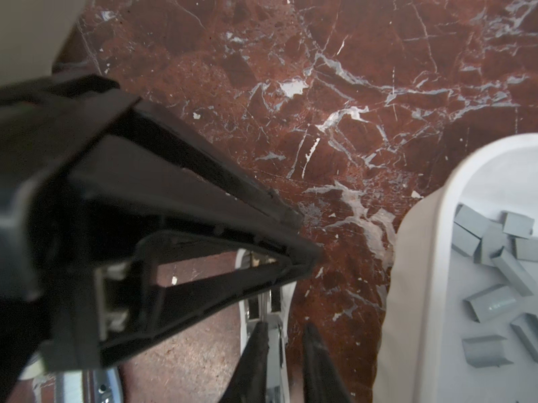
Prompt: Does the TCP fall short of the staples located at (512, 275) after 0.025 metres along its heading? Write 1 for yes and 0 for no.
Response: 1

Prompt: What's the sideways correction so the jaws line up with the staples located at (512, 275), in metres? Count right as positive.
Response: 0.142

